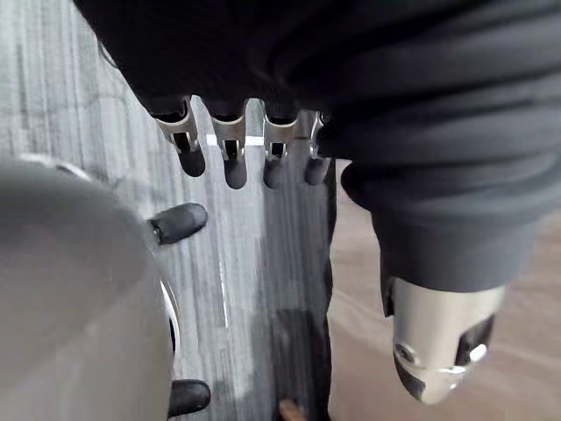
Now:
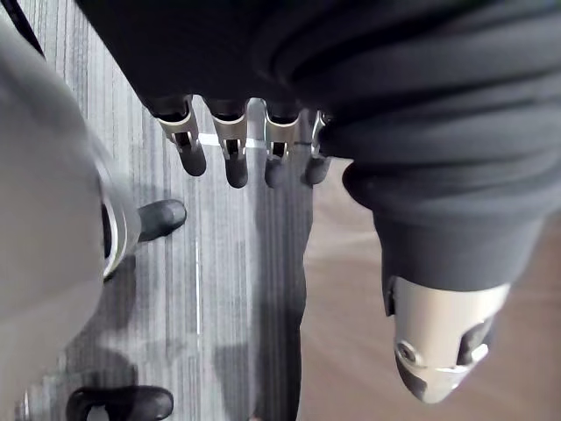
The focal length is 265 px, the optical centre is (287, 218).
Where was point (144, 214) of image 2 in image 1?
[167, 218]
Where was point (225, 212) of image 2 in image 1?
[243, 211]
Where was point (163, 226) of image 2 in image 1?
[186, 229]
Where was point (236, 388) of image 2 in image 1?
[265, 374]
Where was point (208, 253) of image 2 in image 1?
[230, 251]
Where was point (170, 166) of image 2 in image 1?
hidden
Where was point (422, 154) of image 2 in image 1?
on the gripper
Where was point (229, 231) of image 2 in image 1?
[248, 229]
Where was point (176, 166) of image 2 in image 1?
hidden
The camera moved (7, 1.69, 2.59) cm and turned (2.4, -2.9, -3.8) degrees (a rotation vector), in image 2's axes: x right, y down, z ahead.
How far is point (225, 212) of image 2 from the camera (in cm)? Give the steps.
Same point in image 1: (243, 211)
Lens distortion: small
With the camera's turn undone = (243, 211) rotated by (-2.4, 2.9, 3.8) degrees = (257, 220)
Shift in x = 257 - 225 = 32 px
Pixels from centre = 257 - 287 = -30 px
Depth = (focal length * move right - pixels from centre * move ahead) / shift = (265 * 7 - (-30) * 2.59) / 32 = (1855 - (-77.7)) / 32 = 1932.7 / 32 = 60.4 cm
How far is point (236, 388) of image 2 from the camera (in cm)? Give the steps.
Same point in image 1: (265, 374)
Lens distortion: small
With the camera's turn undone = (265, 374) rotated by (-2.4, 2.9, 3.8) degrees = (267, 387)
Shift in x = 267 - 236 = 31 px
Pixels from centre = 267 - 287 = -20 px
Depth = (focal length * move right - pixels from centre * move ahead) / shift = (265 * 7 - (-20) * 2.59) / 31 = (1855 - (-51.8)) / 31 = 1906.8 / 31 = 61.5 cm
